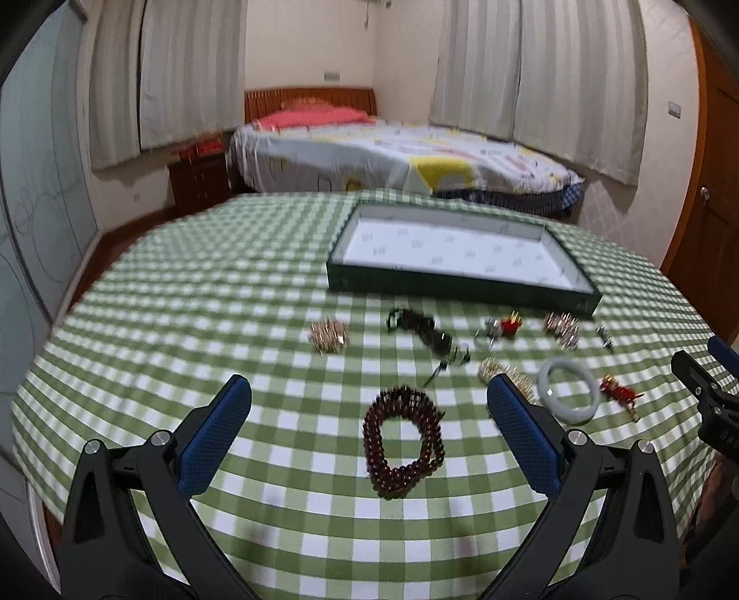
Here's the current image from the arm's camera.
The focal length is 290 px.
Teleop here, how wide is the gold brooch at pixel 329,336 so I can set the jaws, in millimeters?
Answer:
35 millimeters
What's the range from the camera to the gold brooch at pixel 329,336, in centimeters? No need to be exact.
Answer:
25 centimeters
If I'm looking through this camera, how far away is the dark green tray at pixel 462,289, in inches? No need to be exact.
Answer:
11 inches
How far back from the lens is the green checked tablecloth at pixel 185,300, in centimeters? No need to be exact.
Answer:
28 centimeters
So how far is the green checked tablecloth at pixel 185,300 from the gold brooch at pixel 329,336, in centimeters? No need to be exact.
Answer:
19 centimeters
